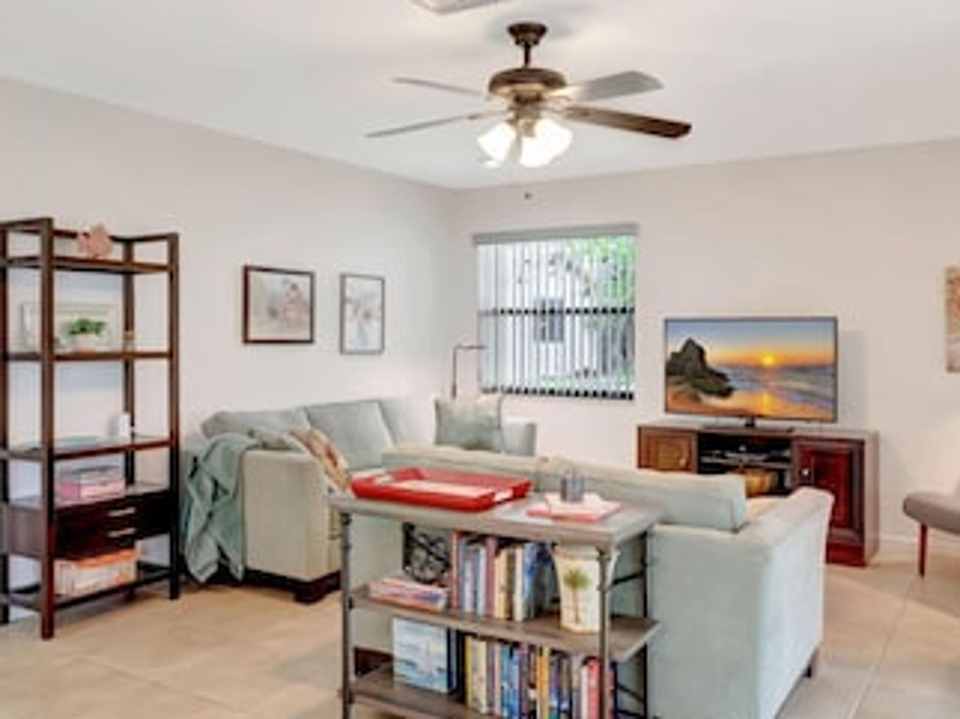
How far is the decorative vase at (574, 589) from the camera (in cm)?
254.9
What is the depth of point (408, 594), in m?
2.848
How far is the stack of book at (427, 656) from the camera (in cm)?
290.4
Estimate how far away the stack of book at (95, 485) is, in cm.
411.7
